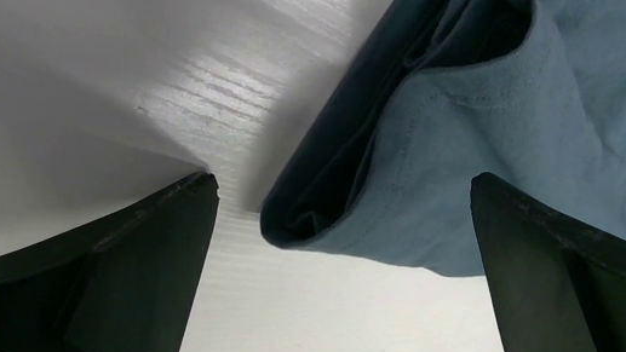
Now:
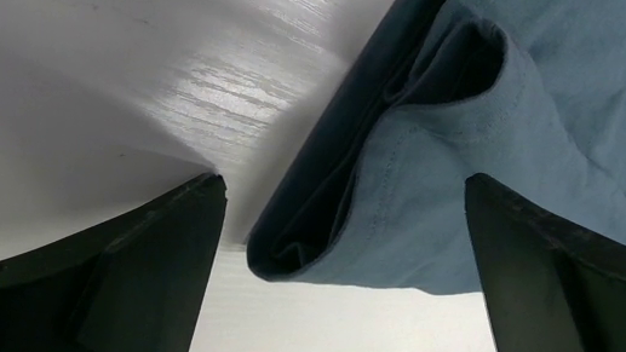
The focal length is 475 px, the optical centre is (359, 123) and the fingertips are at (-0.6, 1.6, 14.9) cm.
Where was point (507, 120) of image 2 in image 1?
[531, 86]
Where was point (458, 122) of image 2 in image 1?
[482, 86]
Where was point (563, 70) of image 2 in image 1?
[584, 45]
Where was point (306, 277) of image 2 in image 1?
[321, 245]
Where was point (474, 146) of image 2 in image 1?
[495, 114]
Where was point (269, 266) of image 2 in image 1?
[282, 235]
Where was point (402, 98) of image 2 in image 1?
[424, 62]
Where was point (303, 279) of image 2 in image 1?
[317, 247]
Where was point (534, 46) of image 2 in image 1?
[556, 18]
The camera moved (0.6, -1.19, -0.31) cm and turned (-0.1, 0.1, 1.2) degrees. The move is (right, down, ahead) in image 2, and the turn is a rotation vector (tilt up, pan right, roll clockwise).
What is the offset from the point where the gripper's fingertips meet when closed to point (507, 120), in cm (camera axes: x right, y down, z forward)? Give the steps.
In image 1: (531, 86)
Lens distortion: small
With the camera's turn undone = (531, 86) rotated by (0.1, -0.1, -1.2) degrees = (529, 82)
Parallax in y = 82 − 120 = -38 px
Pixels from centre = 82 − 123 = -41 px
Depth = (focal length × move down − pixels from centre × move ahead) ÷ parallax = (475 × (-1.19) − (-41) × (-0.31)) ÷ (-38) = (-565.25 − 12.71) ÷ (-38) = -577.96 ÷ (-38) = 15.2 cm
Right of the camera = (x − centre x) × depth ÷ focal length = (507 − 359) × 15.2 ÷ 475 = 4.7 cm
Down from the camera = (y − centre y) × depth ÷ focal length = (120 − 123) × 15.2 ÷ 475 = -0.1 cm
Offset = (right, down, depth) − fingertips = (4.7, -0.1, 15.2) − (-0.6, 1.6, 14.9) = (5.3, -1.7, 0.3) cm
Is that point where the fingertips would close? no
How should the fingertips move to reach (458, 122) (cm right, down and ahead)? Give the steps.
In image 1: (482, 86)
Lens distortion: small
With the camera's turn undone = (482, 86) rotated by (0.1, -0.1, -1.2) degrees = (480, 83)
Parallax in y = 83 − 122 = -39 px
Pixels from centre = 83 − 123 = -40 px
Depth = (focal length × move down − pixels from centre × move ahead) ÷ parallax = (475 × (-1.19) − (-40) × (-0.31)) ÷ (-39) = (-565.25 − 12.4) ÷ (-39) = -577.65 ÷ (-39) = 14.8 cm
Right of the camera = (x − centre x) × depth ÷ focal length = (458 − 359) × 14.8 ÷ 475 = 3.1 cm
Down from the camera = (y − centre y) × depth ÷ focal length = (122 − 123) × 14.8 ÷ 475 = 0.0 cm
Offset = (right, down, depth) − fingertips = (3.1, 0.0, 14.8) − (-0.6, 1.6, 14.9) = (3.7, -1.6, -0.1) cm
Is that point where the fingertips would close? maybe
